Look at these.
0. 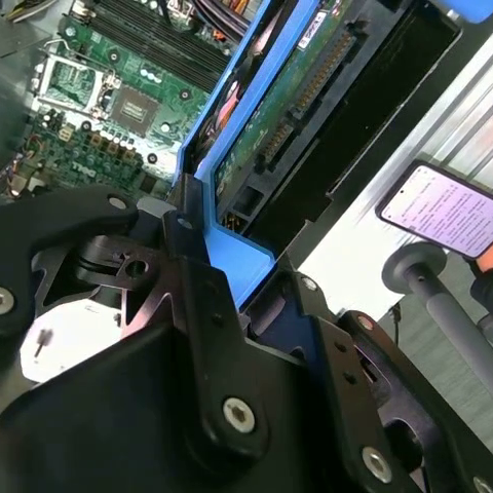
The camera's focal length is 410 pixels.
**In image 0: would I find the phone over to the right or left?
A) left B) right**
B) right

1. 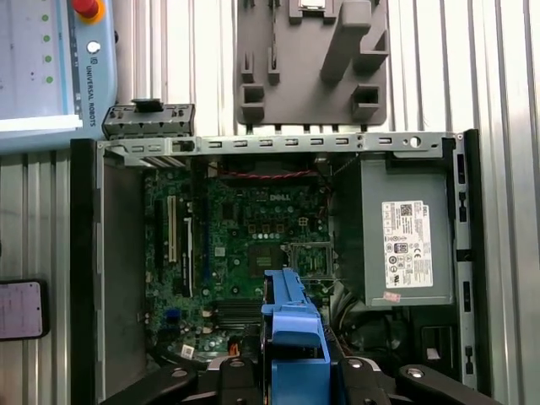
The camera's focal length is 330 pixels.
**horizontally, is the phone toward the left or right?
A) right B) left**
B) left

